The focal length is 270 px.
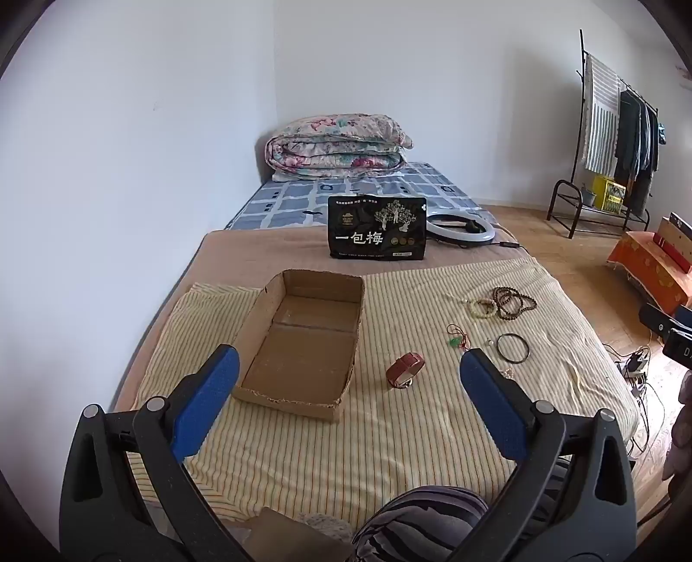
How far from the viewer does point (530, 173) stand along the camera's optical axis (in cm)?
171.4

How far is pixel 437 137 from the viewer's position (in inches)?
63.53

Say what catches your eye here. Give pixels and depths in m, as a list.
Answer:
- cardboard box (302, 346): 0.426 m

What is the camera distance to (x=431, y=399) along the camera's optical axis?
34.1 centimetres

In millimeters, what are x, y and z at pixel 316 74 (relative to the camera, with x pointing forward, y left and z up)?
(1353, 194, 1264)

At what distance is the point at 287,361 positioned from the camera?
39.9cm

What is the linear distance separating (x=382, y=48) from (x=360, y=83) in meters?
0.303

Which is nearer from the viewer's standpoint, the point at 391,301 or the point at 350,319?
the point at 350,319

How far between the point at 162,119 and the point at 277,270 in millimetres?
491

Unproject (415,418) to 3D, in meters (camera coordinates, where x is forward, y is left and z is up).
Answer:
(0.319, -0.095, -0.200)

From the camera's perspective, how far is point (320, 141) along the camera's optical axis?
119.2cm

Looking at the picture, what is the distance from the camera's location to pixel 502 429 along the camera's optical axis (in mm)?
67

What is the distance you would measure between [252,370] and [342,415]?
158mm

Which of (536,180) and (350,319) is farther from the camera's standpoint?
(536,180)

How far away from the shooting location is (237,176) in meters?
0.978

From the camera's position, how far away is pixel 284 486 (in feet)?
0.787

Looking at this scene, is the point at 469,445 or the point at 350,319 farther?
the point at 350,319

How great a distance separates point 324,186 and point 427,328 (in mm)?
935
